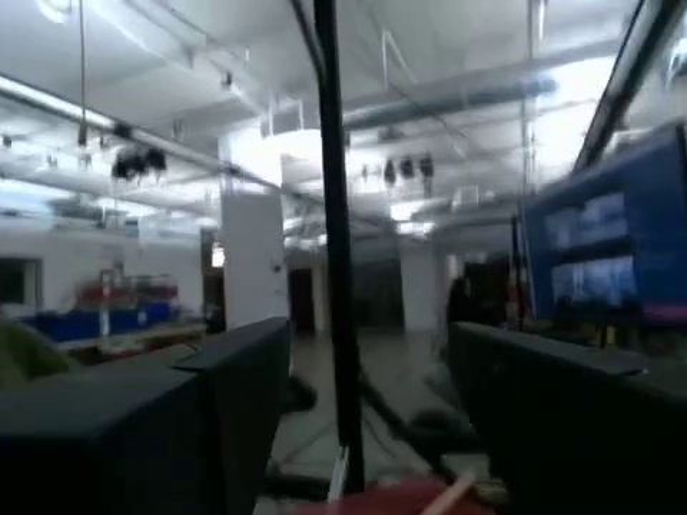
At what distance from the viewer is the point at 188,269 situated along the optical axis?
17.668ft

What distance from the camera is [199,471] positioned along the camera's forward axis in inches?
2.46

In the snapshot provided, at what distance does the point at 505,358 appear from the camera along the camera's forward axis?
3.54 inches

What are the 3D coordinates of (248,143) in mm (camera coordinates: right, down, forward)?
(-1021, -1214, 4920)

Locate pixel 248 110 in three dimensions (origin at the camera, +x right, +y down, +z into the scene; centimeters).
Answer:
(-90.2, -138.3, 434.4)

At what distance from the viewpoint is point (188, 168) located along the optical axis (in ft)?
16.871

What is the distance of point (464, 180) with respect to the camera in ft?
17.560

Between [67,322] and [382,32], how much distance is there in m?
3.134

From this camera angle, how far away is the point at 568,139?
4.971 m

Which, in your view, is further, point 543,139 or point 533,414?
point 543,139

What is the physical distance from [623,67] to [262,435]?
4.231 m

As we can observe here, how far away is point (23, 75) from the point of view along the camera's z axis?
345.4 centimetres

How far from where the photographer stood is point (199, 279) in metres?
5.410

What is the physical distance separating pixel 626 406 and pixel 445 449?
3.479 ft

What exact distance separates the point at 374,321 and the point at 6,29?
4.105 meters

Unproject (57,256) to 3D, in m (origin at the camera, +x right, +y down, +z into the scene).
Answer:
(-3.022, -0.007, 4.791)

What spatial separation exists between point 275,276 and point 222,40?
2.241 meters

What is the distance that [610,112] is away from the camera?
12.997ft

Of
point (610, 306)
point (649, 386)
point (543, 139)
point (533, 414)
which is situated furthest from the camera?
point (543, 139)

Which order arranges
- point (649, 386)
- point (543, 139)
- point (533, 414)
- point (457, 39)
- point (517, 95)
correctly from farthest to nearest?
point (543, 139), point (517, 95), point (457, 39), point (533, 414), point (649, 386)

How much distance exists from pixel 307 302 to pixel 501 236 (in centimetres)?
235.0

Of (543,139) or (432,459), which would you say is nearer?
(432,459)

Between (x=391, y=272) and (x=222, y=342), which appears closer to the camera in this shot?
(x=222, y=342)
